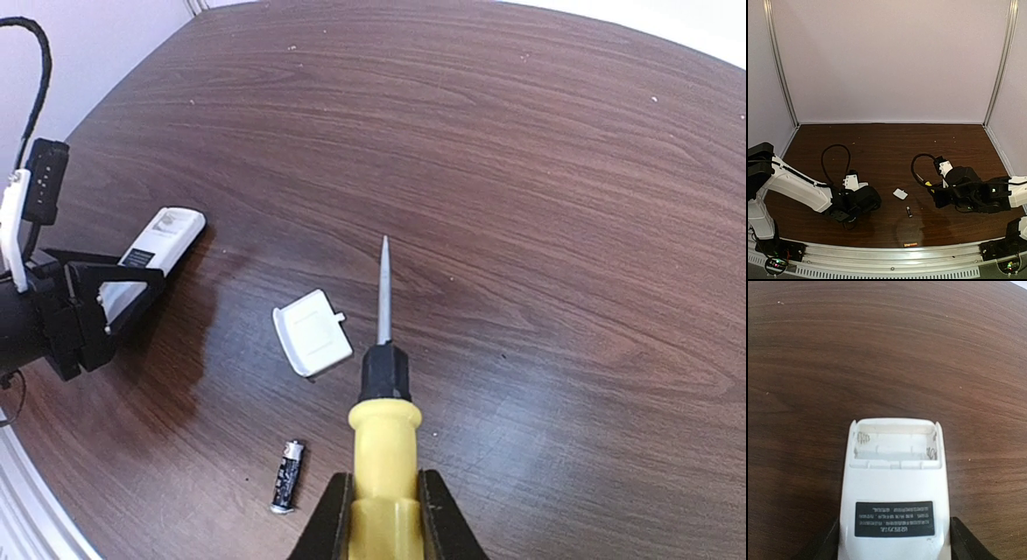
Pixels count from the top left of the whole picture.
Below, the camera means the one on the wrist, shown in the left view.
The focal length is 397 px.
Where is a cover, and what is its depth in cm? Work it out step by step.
Location: (312, 334)
Edges: (281, 347), (344, 320)
Size in the image = sqrt((344 - 281)^2 + (347 - 320)^2) = 69 px
Physical size: about 4.2 cm
Distance from the camera = focal length * physical size / size in the image = 397 * 4.2 / 69 = 24.2 cm
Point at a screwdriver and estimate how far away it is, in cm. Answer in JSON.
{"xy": [385, 432], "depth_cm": 8.8}
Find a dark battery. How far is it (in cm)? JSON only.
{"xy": [287, 475], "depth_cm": 19.3}
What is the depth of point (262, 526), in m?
0.187
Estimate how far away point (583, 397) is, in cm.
19.2
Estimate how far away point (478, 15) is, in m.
0.406
